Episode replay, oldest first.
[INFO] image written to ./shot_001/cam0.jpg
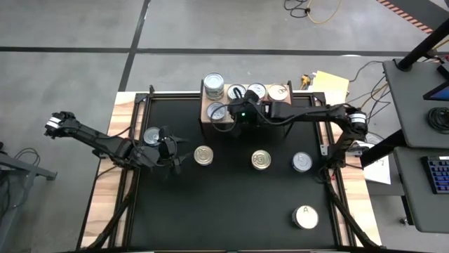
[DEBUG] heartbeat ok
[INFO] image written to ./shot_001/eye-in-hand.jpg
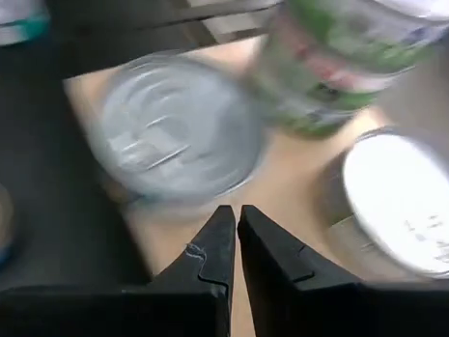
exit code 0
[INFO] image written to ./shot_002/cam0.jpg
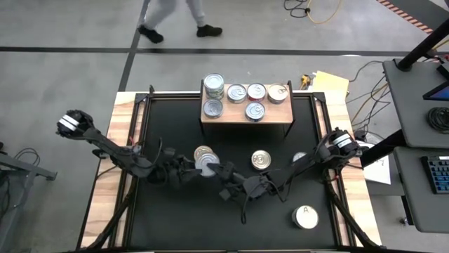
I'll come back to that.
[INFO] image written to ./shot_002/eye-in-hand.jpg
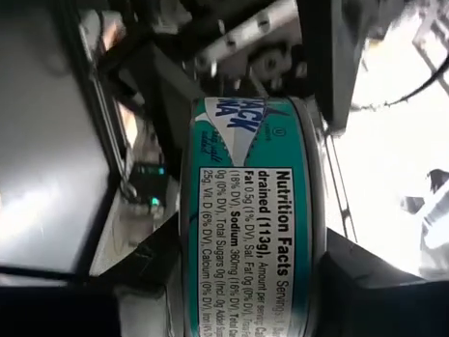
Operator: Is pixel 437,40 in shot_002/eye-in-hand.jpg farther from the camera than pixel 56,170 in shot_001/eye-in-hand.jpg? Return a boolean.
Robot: true
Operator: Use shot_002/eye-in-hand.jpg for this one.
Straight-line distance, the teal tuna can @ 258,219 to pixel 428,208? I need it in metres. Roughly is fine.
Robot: 3.00m
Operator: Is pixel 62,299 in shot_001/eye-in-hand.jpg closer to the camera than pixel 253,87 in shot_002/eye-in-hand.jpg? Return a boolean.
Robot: true
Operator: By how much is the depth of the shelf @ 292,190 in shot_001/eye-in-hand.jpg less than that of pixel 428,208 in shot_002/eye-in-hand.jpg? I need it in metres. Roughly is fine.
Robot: 2.38m
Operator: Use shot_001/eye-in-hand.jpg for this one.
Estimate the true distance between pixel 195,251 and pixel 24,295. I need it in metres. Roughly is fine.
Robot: 0.04m
